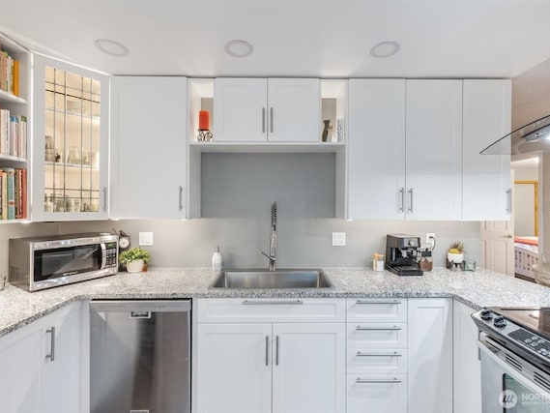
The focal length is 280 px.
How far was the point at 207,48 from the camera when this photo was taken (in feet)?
5.53

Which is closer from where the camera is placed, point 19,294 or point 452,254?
point 19,294

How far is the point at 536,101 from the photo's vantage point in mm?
2615

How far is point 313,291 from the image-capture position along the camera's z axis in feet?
5.61

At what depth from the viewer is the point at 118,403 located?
1.65m

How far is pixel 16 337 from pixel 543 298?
2724 mm

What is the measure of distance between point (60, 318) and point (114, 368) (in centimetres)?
43

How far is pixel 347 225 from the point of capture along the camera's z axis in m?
2.35

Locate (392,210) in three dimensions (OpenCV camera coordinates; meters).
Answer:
(0.86, 0.03, 2.02)

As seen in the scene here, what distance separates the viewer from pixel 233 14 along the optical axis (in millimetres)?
1382

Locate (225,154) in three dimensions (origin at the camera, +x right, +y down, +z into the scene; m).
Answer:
(-0.41, -0.44, 2.34)

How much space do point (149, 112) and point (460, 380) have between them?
2.64 metres

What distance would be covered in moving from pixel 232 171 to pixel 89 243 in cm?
115

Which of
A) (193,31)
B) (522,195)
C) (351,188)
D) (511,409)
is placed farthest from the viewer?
(522,195)

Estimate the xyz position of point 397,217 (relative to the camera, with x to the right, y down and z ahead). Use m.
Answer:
(0.90, 0.08, 2.02)

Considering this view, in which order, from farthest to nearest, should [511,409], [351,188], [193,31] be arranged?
[351,188], [193,31], [511,409]

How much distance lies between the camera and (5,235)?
182 centimetres

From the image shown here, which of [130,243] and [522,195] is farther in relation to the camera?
[522,195]

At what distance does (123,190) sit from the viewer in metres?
2.01

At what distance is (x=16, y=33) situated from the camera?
1.56 m

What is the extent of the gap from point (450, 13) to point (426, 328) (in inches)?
68.1

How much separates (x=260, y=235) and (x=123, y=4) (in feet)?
5.55

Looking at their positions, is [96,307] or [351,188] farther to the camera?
[351,188]
